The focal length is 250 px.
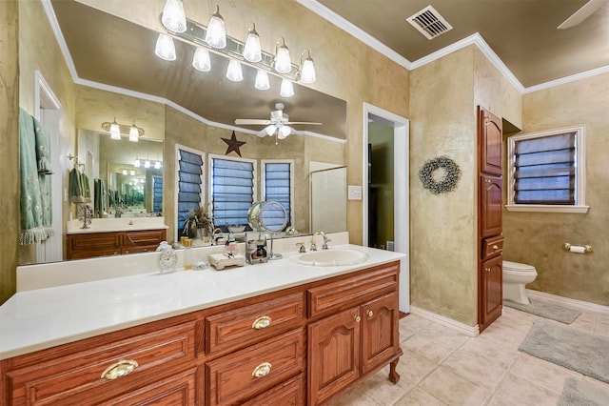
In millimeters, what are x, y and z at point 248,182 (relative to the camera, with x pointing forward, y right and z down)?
(1655, -362, -133)

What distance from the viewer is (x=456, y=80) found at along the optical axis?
7.91 feet

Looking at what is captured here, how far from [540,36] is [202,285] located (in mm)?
3362

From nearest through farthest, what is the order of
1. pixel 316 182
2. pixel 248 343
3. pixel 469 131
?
pixel 248 343
pixel 316 182
pixel 469 131

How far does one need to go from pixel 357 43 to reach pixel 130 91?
1885 mm

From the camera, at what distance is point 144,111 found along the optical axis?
4.37 feet

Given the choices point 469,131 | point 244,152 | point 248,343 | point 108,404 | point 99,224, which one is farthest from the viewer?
point 469,131

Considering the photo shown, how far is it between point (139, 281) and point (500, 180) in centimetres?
322

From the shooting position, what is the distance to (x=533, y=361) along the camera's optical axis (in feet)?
6.34

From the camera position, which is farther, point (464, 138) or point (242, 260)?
point (464, 138)

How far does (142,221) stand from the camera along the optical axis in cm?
132

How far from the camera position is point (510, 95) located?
9.92 feet

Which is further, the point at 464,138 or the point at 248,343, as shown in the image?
the point at 464,138

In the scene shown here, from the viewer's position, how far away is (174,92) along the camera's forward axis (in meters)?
1.41

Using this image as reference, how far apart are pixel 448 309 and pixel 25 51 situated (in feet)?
10.9

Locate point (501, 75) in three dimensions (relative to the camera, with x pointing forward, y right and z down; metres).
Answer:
(2.81, 2.18, -1.40)

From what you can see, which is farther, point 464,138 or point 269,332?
point 464,138

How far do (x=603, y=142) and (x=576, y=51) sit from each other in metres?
1.04

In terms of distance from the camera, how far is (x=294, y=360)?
117 cm

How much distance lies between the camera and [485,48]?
2.41 metres

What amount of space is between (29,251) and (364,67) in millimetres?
2569

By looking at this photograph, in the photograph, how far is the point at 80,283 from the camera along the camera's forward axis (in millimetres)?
1118

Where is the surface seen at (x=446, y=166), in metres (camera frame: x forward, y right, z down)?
(2.46, 1.37, -0.35)
